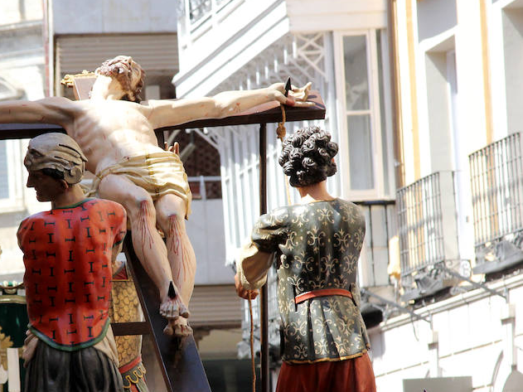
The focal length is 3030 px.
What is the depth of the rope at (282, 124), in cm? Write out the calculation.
Edges: (281, 105), (282, 142)
Actual size ≈ 16.5 cm
Size in the image = √((282 - 281)² + (142 - 105)²) = 37 px
Depth = focal length · actual size / size in the image = 3030 · 16.5 / 37 = 1351.2 cm
